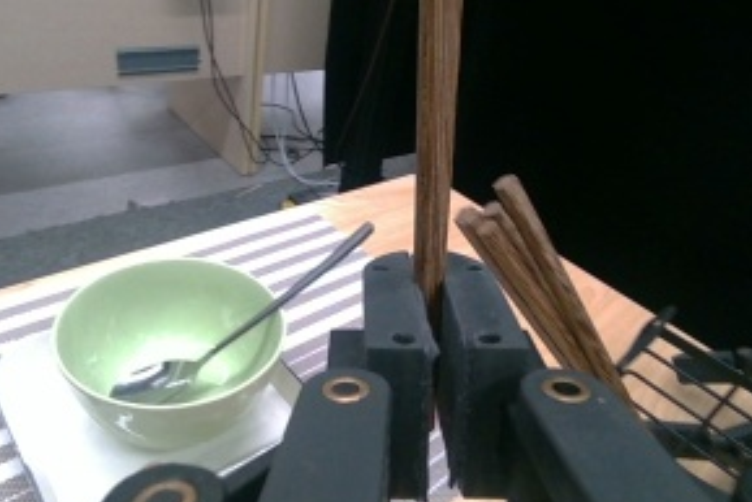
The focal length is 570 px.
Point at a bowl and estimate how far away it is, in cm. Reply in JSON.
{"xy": [152, 313], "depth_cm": 35.8}
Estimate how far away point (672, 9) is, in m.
0.86
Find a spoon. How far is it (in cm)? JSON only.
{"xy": [160, 381], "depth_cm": 32.6}
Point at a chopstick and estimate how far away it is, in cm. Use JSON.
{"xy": [503, 230], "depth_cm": 18.2}
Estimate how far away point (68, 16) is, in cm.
124.0
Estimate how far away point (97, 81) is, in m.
1.36
